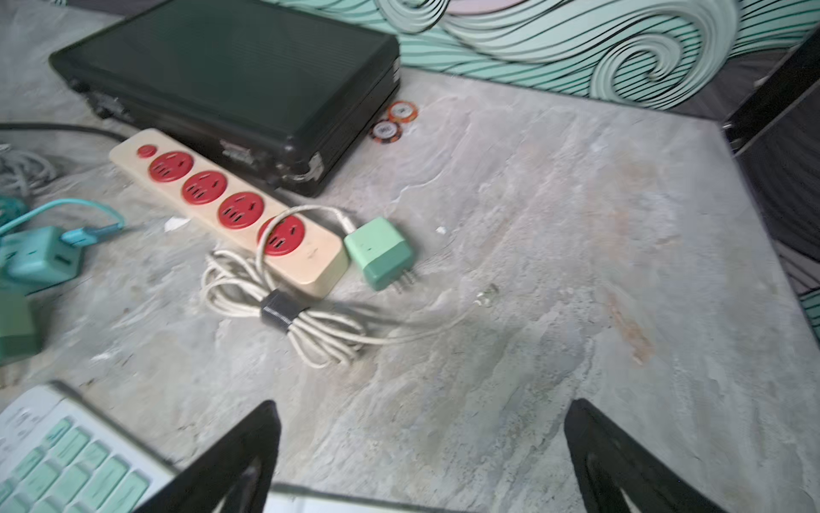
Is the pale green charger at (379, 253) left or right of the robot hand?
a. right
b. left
b
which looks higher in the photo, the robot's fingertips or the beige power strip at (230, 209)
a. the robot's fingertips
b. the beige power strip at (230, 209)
b
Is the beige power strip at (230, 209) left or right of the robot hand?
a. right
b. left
b
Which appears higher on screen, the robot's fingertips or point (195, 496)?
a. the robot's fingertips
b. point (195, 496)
a
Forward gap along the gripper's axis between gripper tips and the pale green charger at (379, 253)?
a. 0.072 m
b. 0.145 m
b
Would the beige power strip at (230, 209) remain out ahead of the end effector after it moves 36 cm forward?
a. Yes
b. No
b
